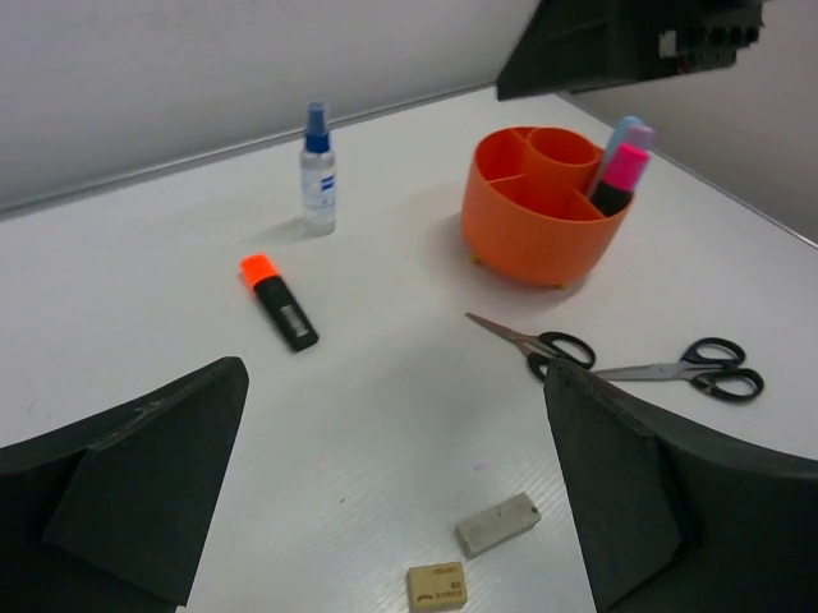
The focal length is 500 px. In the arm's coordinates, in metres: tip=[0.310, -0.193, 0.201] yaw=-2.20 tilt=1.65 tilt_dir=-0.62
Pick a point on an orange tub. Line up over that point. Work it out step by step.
Orange tub: pixel (537, 249)
Where the gripper would land: (369, 575)
Offset right in the picture ≈ 0.124 m
Offset up in the picture ≈ 0.239 m
Picture right, in the arm's axes = (cos(yaw), sin(yaw)) = (cos(-2.20), sin(-2.20)) = (-0.589, -0.808)
Picture up, in the arm's axes = (-sin(yaw), cos(yaw)) = (0.808, -0.589)
Move = offset right · picture right + offset up · picture up = 0.124 · (-0.589, -0.808) + 0.239 · (0.808, -0.589) = (0.120, -0.241) m
Goal = tip + move = (0.310, -0.193) + (0.120, -0.241) = (0.430, -0.434) m
Length of the move = √(0.120² + (-0.241)²) = 0.269 m
Lined up before the move (within 0.02 m)? 0.269 ≥ 0.02, so no
